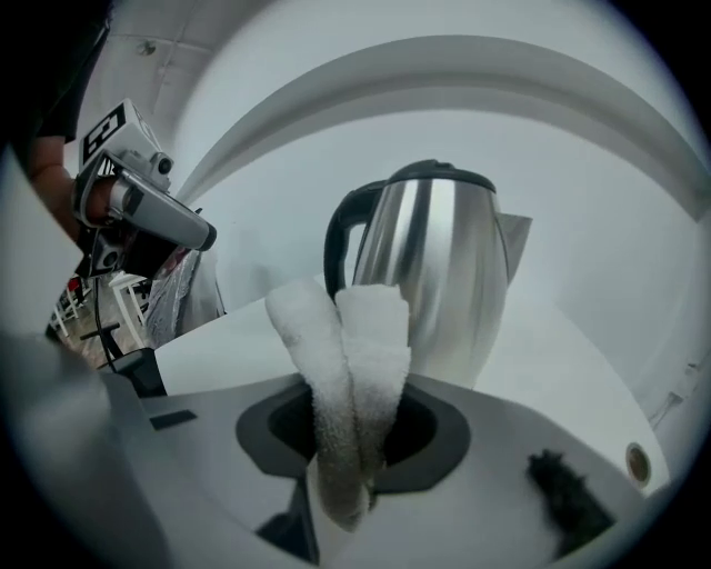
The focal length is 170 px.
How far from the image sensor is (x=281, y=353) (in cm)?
22.8

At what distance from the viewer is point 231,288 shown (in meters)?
1.309

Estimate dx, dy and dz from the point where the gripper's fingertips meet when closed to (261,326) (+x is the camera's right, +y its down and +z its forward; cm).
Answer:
(-16.9, 2.9, 17.9)

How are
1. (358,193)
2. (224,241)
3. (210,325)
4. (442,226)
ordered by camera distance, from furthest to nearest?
(224,241), (210,325), (358,193), (442,226)

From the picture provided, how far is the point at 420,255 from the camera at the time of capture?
0.096 meters

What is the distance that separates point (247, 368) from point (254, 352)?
0.102 feet

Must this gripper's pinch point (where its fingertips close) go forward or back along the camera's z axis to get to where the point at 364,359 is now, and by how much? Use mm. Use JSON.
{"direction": "back", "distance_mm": 39}

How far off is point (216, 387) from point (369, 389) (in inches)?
8.87

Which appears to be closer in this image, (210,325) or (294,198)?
(210,325)

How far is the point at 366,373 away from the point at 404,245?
0.075m

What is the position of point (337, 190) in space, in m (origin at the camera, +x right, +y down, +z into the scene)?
(-0.067, -0.338, 0.569)

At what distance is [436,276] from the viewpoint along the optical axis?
9.4cm

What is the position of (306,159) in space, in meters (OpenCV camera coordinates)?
(-0.204, -0.508, 0.587)

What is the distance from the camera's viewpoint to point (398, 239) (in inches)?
4.01

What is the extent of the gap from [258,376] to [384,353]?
206mm

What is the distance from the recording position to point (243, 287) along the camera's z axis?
116.3 centimetres

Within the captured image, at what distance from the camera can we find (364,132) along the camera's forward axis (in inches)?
17.73

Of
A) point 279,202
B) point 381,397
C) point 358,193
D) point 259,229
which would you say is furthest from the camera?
point 259,229

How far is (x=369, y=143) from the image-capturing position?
0.459 meters

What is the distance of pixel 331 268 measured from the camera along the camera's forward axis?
21.8cm

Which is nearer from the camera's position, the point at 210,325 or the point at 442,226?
the point at 442,226

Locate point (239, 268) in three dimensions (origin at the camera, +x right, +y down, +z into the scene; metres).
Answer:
(-0.875, -0.106, 1.115)

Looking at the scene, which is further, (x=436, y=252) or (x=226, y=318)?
(x=226, y=318)

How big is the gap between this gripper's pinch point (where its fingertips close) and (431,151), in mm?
561

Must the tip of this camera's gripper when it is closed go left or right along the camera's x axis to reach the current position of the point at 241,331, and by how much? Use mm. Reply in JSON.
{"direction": "left", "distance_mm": 200}

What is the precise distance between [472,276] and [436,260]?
1.07 inches
